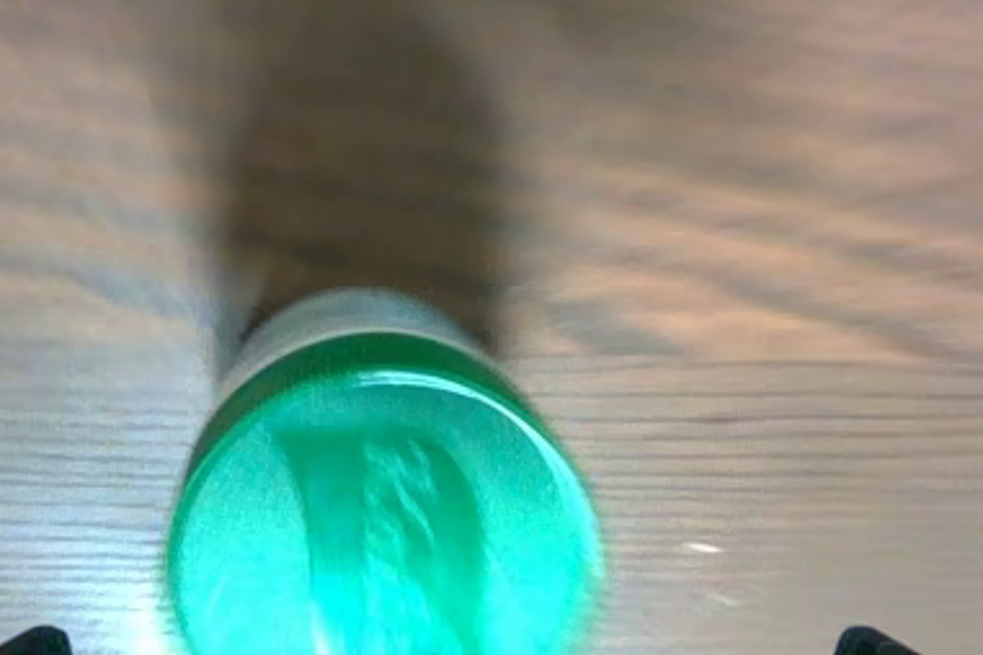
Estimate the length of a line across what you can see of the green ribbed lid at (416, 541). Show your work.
Actual size ≈ 6.3 cm
Edge pixels: (171, 541), (597, 541)
Apparent size = 597 − 171 = 426 px
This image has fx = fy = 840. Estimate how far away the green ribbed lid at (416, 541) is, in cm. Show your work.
Depth = focal length × actual size ÷ apparent size = 840 × 6.3 ÷ 426 = 12.4 cm
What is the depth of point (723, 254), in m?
0.208
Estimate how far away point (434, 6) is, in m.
0.185
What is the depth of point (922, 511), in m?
0.234
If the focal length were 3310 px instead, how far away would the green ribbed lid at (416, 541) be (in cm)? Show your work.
Depth = focal length × actual size ÷ apparent size = 3310 × 6.3 ÷ 426 = 49.0 cm
